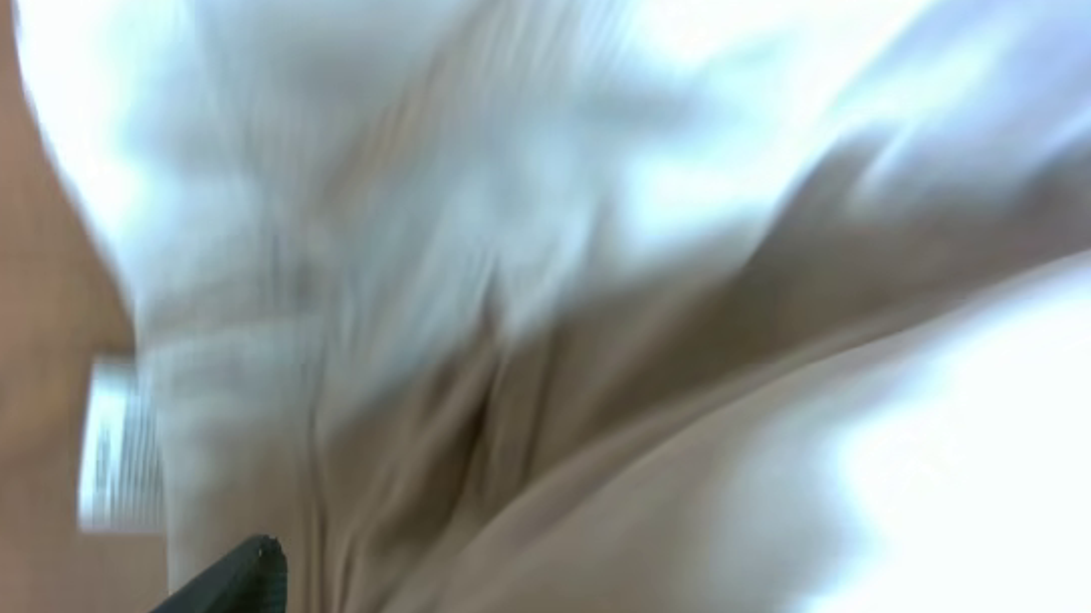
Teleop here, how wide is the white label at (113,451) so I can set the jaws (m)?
roughly 0.020 m

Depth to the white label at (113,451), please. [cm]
roughly 18.4 cm

